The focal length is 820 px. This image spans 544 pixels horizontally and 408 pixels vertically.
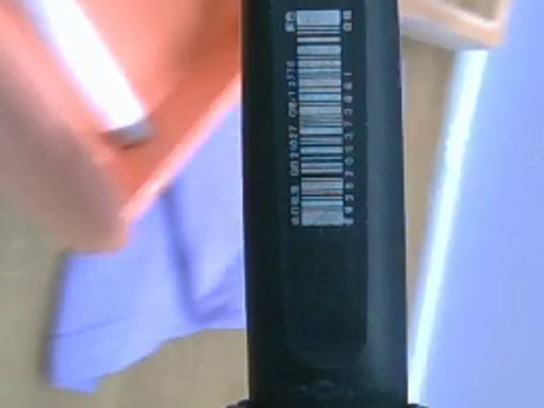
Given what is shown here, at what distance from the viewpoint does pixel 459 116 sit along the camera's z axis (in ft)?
2.13

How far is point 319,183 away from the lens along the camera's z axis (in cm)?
12.9

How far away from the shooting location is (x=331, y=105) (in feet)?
0.42

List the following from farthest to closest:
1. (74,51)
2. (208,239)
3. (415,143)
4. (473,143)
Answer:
(473,143)
(415,143)
(208,239)
(74,51)

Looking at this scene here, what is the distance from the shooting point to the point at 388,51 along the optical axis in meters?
0.13

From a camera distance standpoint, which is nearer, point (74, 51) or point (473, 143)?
point (74, 51)

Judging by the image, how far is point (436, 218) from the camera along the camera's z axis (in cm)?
65.1

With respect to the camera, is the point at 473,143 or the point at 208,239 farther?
the point at 473,143

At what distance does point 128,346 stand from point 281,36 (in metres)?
0.35

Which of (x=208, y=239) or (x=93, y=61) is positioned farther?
(x=208, y=239)

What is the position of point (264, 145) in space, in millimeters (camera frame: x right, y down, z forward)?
(-1, -9, 131)

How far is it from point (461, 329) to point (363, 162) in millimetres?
553

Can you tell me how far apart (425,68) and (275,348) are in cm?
50.6

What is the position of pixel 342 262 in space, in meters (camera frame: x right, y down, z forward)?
(0.011, 0.009, 0.129)

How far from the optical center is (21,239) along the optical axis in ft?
1.40

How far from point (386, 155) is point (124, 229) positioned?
0.301 feet

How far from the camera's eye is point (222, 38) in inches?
10.22

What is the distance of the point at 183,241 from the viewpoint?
0.46 metres

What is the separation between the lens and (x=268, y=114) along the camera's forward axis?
130 mm

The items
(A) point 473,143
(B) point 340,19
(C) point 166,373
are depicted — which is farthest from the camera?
(A) point 473,143

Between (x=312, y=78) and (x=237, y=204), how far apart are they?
34.2cm

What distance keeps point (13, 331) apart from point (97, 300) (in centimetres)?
4.4

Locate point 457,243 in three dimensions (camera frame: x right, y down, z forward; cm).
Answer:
(15.1, 3.2, 66.3)
